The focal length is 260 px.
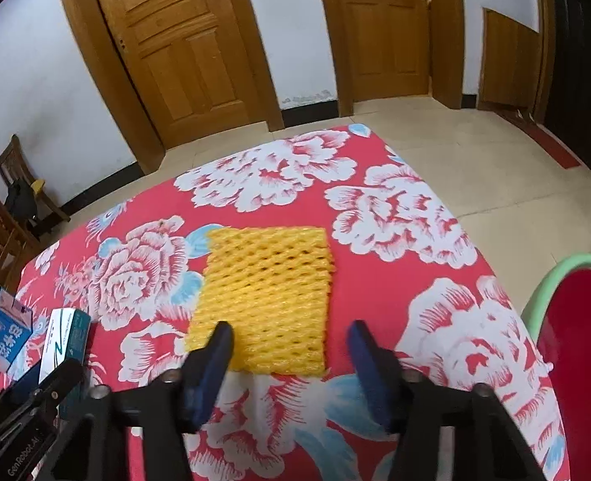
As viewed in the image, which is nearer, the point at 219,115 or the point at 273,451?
the point at 273,451

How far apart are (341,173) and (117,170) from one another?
1.834 m

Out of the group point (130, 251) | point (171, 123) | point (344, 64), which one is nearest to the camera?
point (130, 251)

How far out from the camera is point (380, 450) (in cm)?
8.3

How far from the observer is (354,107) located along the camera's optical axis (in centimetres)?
158.7

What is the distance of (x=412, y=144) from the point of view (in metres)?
1.202

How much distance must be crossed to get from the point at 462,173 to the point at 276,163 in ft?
3.772

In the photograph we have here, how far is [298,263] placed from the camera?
0.134 metres

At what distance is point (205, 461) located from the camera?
0.291ft

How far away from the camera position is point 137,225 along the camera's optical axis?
0.225m

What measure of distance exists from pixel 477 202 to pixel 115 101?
198.5 centimetres

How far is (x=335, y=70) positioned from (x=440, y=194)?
3.065ft

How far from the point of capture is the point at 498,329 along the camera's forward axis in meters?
0.104

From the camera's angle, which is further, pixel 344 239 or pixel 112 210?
pixel 112 210

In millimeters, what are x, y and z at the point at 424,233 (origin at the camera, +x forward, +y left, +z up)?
(157, -86, 6)

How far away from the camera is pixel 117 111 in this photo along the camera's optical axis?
1.151 meters

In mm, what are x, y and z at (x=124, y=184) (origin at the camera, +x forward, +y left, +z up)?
(1540, 1229, 429)
